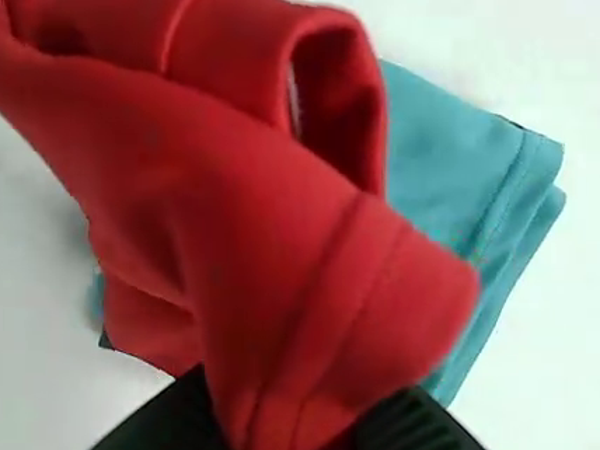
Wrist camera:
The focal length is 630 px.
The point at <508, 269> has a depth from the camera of 28.5 cm.
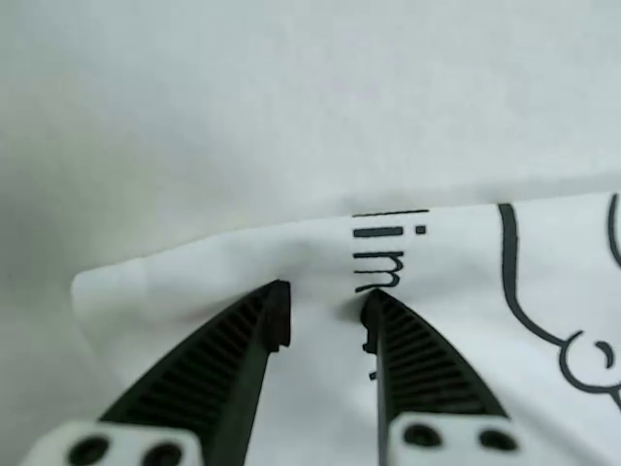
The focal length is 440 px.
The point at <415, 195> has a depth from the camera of 12.3 cm.
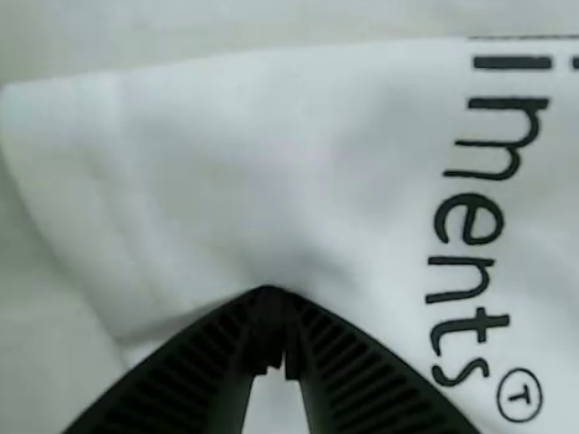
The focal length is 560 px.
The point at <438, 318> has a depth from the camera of 12.8 cm.
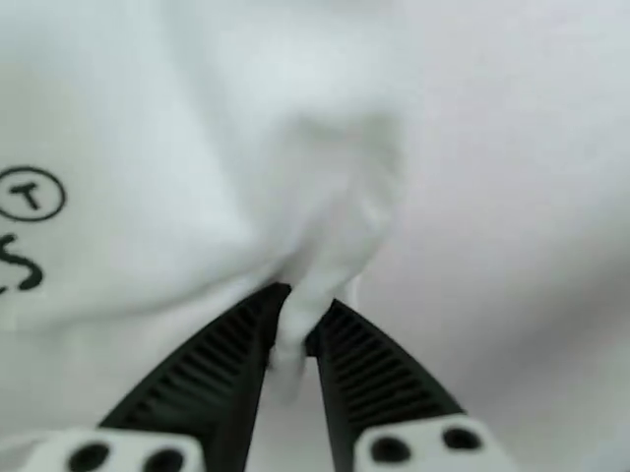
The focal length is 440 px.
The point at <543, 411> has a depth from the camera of 16.8 cm.
